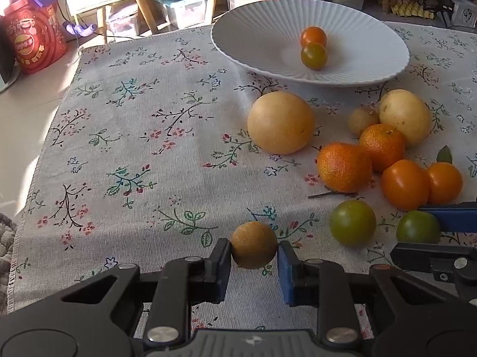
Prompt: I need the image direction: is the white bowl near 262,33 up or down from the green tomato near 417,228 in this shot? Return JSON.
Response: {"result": "up"}

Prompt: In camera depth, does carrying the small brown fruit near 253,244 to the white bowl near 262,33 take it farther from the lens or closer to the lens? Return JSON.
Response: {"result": "farther"}

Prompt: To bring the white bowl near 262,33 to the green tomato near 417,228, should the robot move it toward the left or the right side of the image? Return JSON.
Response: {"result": "right"}

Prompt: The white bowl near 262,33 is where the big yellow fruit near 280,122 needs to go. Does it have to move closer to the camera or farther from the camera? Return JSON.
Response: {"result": "farther"}

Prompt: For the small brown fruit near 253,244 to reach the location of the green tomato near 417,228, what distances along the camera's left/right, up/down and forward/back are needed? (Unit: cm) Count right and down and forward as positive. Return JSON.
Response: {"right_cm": 9.2, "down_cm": -0.5, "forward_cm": 0.3}

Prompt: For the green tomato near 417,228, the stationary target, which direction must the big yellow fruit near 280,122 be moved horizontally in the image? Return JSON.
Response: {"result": "right"}

